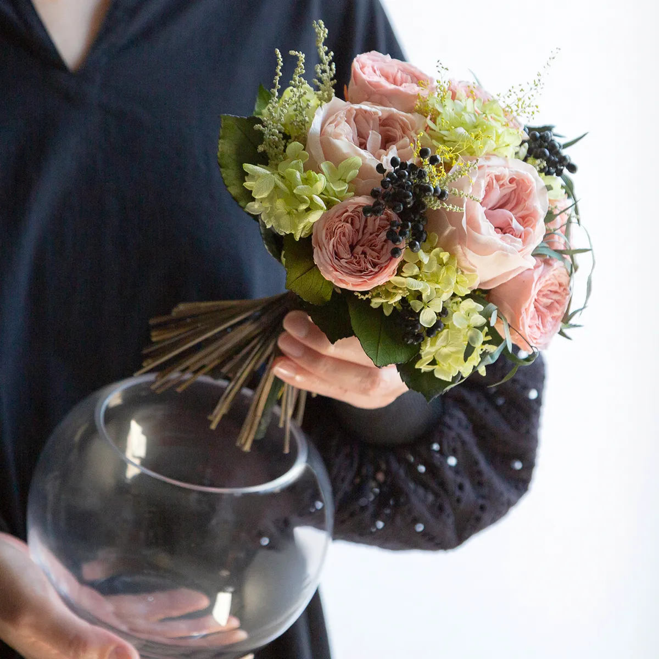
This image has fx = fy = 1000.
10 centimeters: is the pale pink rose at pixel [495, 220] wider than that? No
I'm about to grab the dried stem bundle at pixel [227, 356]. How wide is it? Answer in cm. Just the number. 9.0
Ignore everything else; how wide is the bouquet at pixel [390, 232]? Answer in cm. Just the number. 22.3
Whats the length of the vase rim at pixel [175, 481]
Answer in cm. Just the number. 13.6
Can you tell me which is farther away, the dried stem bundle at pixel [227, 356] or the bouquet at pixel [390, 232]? dried stem bundle
